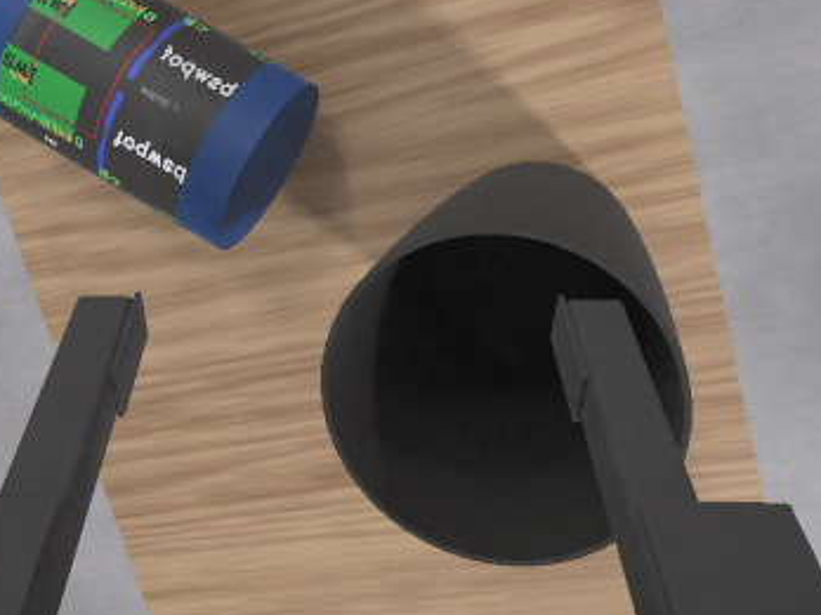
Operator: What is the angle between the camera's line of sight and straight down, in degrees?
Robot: 23
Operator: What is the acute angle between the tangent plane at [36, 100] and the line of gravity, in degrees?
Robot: 74
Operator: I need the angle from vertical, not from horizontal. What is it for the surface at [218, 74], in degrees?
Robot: 37
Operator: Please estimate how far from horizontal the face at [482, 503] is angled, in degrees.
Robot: 89
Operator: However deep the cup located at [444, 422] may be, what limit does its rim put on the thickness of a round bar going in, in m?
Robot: 0.08
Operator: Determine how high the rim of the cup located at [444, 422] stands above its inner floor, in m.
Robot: 0.11
